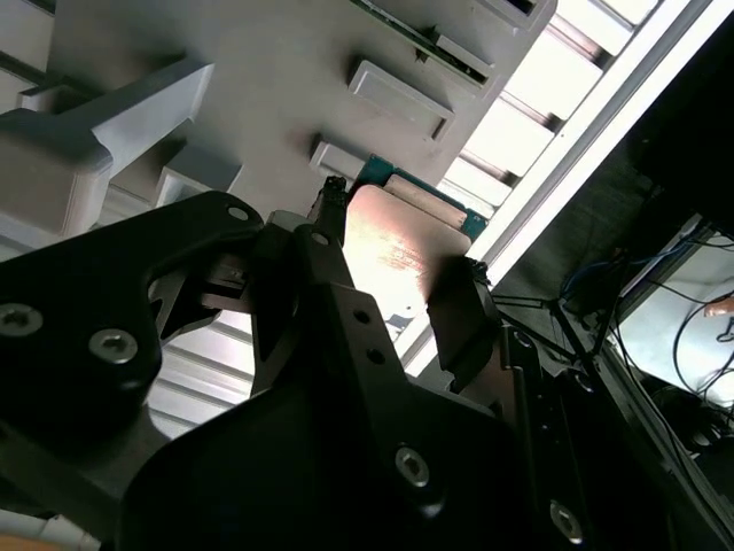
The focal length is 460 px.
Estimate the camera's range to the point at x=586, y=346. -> 107.6 cm
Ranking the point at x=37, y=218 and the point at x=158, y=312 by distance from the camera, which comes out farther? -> the point at x=37, y=218
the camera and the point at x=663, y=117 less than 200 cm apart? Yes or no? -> yes
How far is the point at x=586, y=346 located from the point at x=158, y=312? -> 115.0 cm
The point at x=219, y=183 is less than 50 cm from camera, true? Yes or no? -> yes
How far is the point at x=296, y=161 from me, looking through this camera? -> 26.7 cm
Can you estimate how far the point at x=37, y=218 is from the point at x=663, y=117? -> 130.7 cm
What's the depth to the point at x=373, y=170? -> 13.5 cm
